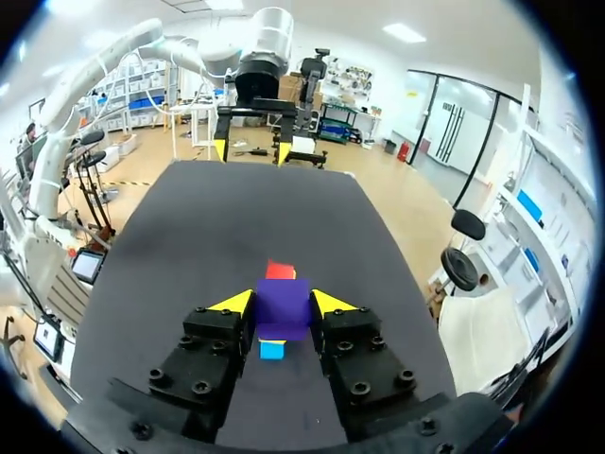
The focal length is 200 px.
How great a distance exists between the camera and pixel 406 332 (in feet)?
0.93

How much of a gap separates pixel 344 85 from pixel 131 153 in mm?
4256

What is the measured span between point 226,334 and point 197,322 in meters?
0.01

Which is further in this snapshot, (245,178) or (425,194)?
(425,194)

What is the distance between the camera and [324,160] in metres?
2.44

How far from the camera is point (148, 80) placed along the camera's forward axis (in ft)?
8.52

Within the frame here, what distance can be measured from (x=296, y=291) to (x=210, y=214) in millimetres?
392

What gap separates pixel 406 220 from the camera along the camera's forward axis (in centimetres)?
201.7

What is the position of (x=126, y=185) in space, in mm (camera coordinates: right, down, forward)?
(-1854, -389, 1686)

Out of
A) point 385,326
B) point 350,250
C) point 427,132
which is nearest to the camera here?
point 385,326

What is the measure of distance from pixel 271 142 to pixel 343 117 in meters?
1.85

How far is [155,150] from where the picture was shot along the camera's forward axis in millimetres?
2401

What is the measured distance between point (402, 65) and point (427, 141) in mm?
1953

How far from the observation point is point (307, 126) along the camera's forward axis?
2425 mm

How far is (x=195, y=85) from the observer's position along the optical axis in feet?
10.07

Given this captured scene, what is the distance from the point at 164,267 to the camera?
311mm

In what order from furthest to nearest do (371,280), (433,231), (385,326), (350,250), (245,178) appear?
1. (433,231)
2. (245,178)
3. (350,250)
4. (371,280)
5. (385,326)

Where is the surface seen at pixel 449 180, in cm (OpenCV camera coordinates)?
(306.5, -76.5, 286.8)

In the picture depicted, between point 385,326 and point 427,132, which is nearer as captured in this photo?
point 385,326

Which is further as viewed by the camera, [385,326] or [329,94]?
[329,94]

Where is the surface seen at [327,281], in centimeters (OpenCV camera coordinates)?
(7.1, 11.5, 35.7)

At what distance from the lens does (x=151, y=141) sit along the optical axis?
2.69m

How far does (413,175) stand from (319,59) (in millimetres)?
2795
